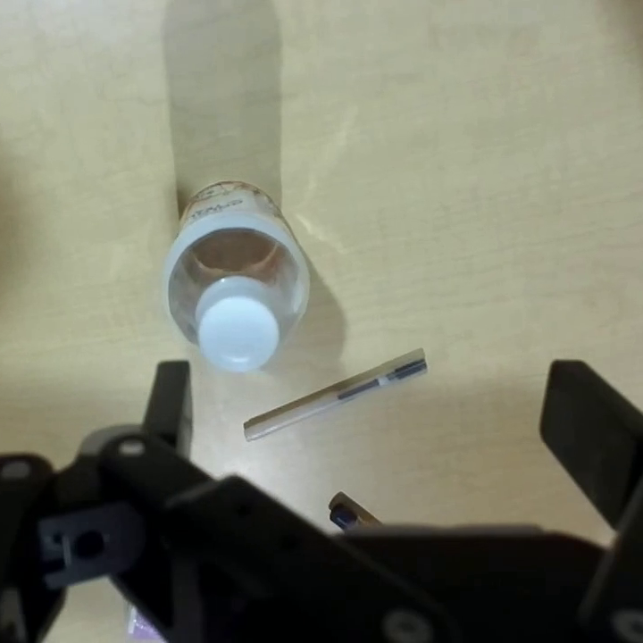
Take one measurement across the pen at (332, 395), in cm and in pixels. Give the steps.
True span ≈ 14.1 cm
Edge pixels: (243, 431), (425, 359)
Apparent span = √((425 - 243)² + (431 - 359)²) = 196 px
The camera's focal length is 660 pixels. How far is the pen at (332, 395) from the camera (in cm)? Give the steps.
Depth = focal length × true span / apparent span = 660 × 14.1 / 196 = 47.5 cm
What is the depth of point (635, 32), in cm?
41.0
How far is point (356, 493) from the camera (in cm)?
50.7
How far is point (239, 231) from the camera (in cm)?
28.1
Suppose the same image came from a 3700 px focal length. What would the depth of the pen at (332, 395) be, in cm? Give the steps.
Depth = focal length × true span / apparent span = 3700 × 14.1 / 196 = 266.2 cm
